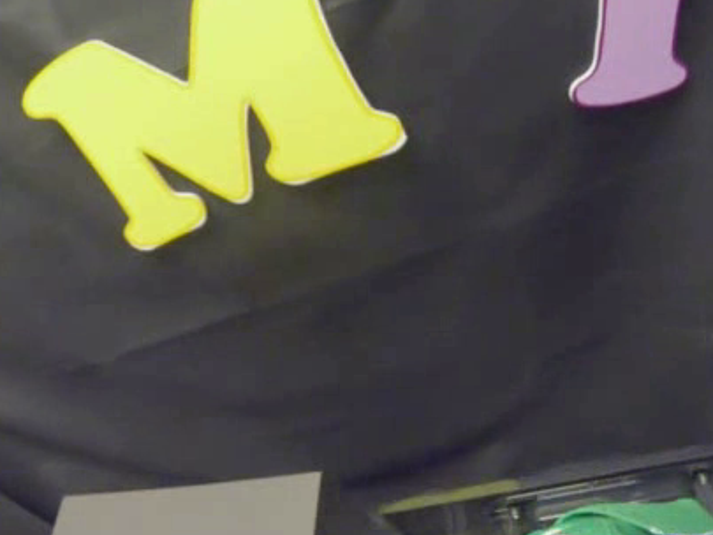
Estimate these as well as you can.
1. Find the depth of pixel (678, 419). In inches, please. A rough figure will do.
about 36 in
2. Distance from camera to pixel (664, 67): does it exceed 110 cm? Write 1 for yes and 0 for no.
0
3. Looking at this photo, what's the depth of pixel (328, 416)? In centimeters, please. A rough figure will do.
about 94 cm
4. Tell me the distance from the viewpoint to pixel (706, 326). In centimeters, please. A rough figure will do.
about 78 cm
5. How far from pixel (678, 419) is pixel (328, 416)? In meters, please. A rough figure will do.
about 0.67 m
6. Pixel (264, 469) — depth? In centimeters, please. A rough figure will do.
about 104 cm
